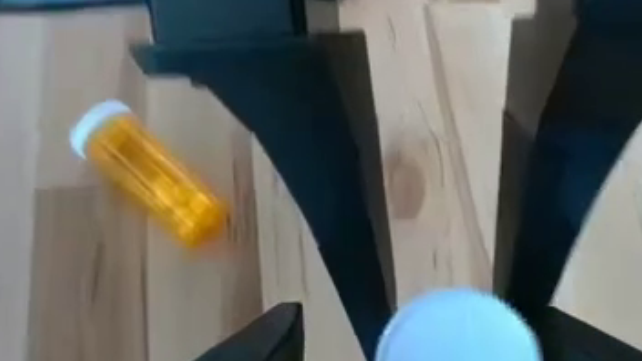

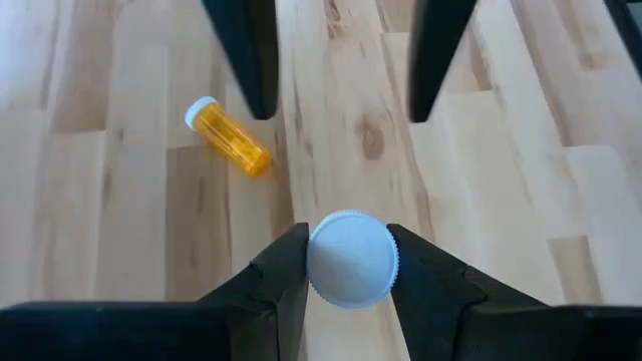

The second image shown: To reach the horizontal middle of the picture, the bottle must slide right.
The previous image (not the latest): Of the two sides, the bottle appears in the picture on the left.
